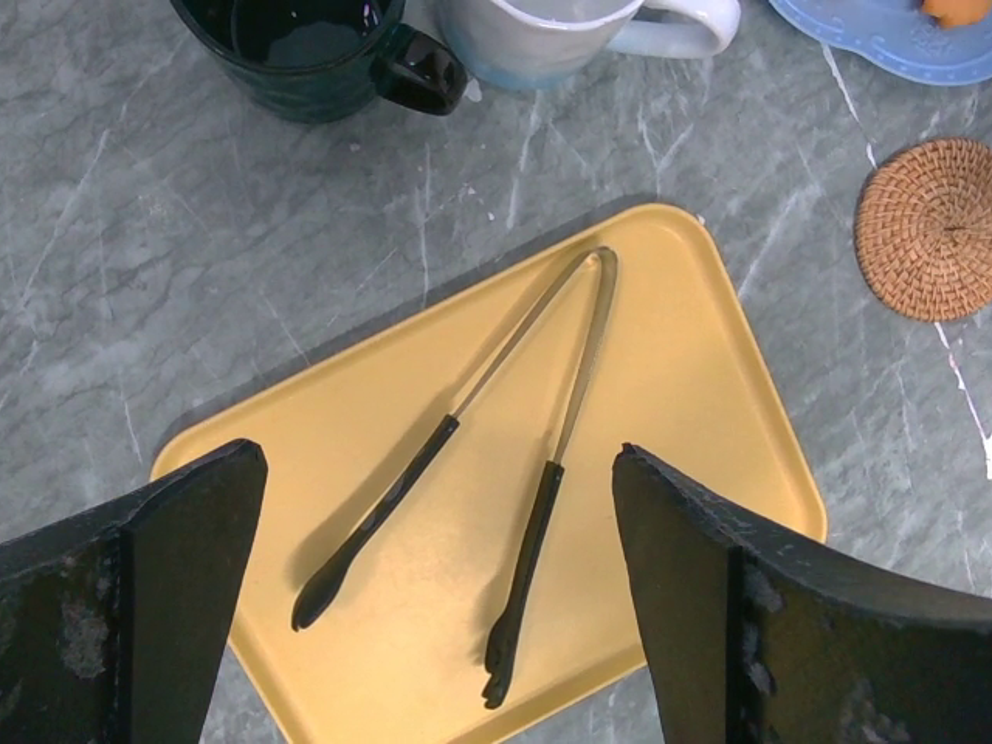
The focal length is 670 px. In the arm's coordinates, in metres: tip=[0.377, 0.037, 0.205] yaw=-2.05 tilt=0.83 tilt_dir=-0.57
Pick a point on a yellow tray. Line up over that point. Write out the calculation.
Yellow tray: at (369, 681)
Where the gripper would land: (415, 386)
Error right in the image ≈ -0.024 m
Error up in the image ≈ -0.158 m
Image right, in the arm's axes = (cos(yaw), sin(yaw)) = (cos(-2.05), sin(-2.05)) = (-0.461, -0.887)
Image up, in the arm's axes = (-sin(yaw), cos(yaw)) = (0.887, -0.461)
Move = error right · image right + error up · image up = -0.024 · (-0.461, -0.887) + (-0.158) · (0.887, -0.461) = (-0.129, 0.094) m
Goal = tip + move = (0.377, 0.037) + (-0.129, 0.094) = (0.248, 0.131) m
Length of the move = √((-0.129)² + 0.094²) = 0.160 m
Lined up already (within 0.02 m)? 0.160 ≥ 0.02, so no
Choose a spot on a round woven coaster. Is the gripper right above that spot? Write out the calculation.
Round woven coaster: at (944, 202)
Where the gripper would land: (415, 386)
Error right in the image ≈ 0.284 m
Error up in the image ≈ 0.099 m
Image right, in the arm's axes = (cos(yaw), sin(yaw)) = (cos(-2.05), sin(-2.05)) = (-0.461, -0.887)
Image up, in the arm's axes = (-sin(yaw), cos(yaw)) = (0.887, -0.461)
Move = error right · image right + error up · image up = 0.284 · (-0.461, -0.887) + 0.099 · (0.887, -0.461) = (-0.043, -0.298) m
Goal = tip + move = (0.377, 0.037) + (-0.043, -0.298) = (0.334, -0.261) m
Length of the move = √((-0.043)² + (-0.298)²) = 0.301 m
Lined up (within 0.02 m)? 0.301 ≥ 0.02, so no
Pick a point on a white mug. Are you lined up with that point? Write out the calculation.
White mug: at (524, 42)
Where the gripper would land: (415, 386)
Error right in the image ≈ 0.041 m
Error up in the image ≈ 0.142 m
Image right, in the arm's axes = (cos(yaw), sin(yaw)) = (cos(-2.05), sin(-2.05)) = (-0.461, -0.887)
Image up, in the arm's axes = (-sin(yaw), cos(yaw)) = (0.887, -0.461)
Move = error right · image right + error up · image up = 0.041 · (-0.461, -0.887) + 0.142 · (0.887, -0.461) = (0.107, -0.102) m
Goal = tip + move = (0.377, 0.037) + (0.107, -0.102) = (0.484, -0.065) m
Length of the move = √(0.107² + (-0.102)²) = 0.148 m
Lined up (within 0.02 m)? 0.148 ≥ 0.02, so no
